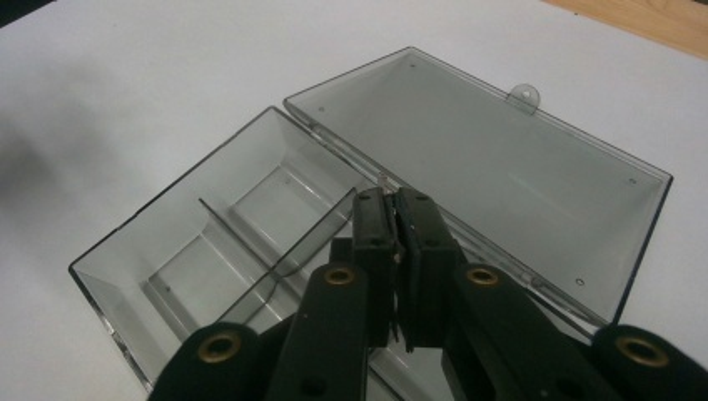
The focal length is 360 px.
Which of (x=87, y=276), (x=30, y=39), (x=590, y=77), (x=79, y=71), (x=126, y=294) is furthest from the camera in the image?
(x=30, y=39)

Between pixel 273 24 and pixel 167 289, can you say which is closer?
pixel 167 289

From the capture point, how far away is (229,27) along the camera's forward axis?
0.996 feet

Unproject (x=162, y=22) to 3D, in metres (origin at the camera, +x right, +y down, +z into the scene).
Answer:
(-0.166, -0.157, 0.315)

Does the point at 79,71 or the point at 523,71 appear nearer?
the point at 523,71

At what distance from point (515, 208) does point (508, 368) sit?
6.58 inches

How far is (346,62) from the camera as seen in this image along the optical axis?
0.888ft

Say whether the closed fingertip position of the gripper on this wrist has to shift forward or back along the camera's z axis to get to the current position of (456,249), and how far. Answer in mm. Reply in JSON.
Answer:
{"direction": "back", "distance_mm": 35}

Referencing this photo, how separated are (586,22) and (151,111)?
0.33m

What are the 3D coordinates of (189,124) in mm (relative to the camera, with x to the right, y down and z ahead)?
(-115, -54, 254)

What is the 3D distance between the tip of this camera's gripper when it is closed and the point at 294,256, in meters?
0.09

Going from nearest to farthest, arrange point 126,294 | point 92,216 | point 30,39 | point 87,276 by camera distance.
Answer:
1. point 87,276
2. point 126,294
3. point 92,216
4. point 30,39

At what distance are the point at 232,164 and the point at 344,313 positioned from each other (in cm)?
15.5

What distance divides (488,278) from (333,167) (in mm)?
152

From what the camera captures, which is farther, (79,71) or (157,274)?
(79,71)

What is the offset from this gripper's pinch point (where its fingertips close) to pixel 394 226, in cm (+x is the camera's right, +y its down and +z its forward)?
(0.2, -0.2, -1.9)

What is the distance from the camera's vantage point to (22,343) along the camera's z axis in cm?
18.8

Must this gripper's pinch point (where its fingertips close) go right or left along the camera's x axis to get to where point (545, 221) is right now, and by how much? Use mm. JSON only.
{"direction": "right", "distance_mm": 96}

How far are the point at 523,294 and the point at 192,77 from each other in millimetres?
284

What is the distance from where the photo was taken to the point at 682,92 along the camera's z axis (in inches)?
9.08

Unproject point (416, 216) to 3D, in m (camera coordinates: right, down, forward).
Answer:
(0.016, 0.004, 0.091)

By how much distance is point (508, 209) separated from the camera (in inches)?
7.95

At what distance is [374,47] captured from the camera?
0.905ft

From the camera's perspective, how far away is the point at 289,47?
0.933 ft

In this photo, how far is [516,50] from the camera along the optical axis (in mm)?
261

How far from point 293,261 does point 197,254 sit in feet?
0.19

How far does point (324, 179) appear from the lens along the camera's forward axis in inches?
8.77
